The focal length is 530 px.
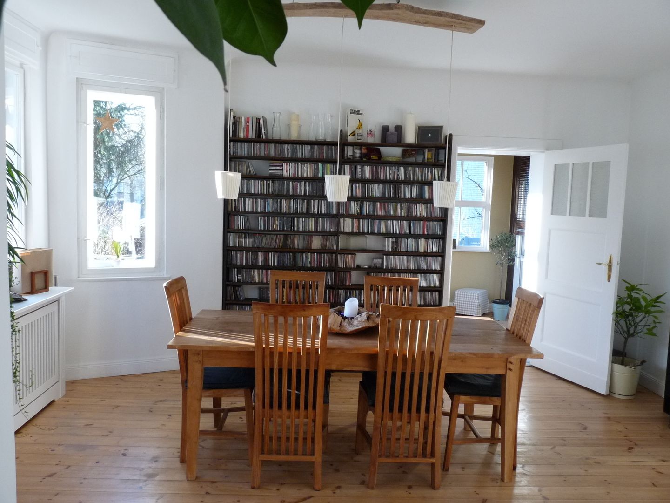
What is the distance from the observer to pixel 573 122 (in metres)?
5.22

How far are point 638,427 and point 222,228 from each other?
12.1 ft

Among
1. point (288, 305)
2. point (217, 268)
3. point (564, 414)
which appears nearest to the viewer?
point (288, 305)

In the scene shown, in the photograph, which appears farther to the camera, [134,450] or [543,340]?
[543,340]

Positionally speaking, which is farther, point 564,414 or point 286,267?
point 286,267

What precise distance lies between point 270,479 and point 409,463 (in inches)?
32.7

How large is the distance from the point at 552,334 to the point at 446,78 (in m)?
2.61

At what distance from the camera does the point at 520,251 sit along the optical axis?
7.45 metres

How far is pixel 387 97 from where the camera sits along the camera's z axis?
5.06 m

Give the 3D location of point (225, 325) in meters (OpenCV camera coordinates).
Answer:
(-0.67, 0.46, 3.29)

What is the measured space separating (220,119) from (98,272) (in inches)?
66.1

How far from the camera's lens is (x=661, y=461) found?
3355mm

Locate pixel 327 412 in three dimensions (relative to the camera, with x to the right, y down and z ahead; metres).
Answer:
(-0.04, 0.99, 3.27)

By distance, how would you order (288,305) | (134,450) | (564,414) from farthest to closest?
(564,414)
(134,450)
(288,305)

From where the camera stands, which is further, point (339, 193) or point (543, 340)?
point (543, 340)

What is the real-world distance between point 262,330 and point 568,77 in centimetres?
407

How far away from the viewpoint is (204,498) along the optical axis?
275cm

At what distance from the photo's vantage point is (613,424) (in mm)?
3895

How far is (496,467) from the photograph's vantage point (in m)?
3.20

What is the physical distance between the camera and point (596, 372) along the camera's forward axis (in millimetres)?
4531

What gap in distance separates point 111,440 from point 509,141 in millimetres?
4234

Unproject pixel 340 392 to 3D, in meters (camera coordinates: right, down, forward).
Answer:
(0.05, 1.16, 4.37)

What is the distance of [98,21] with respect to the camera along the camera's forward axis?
12.7ft
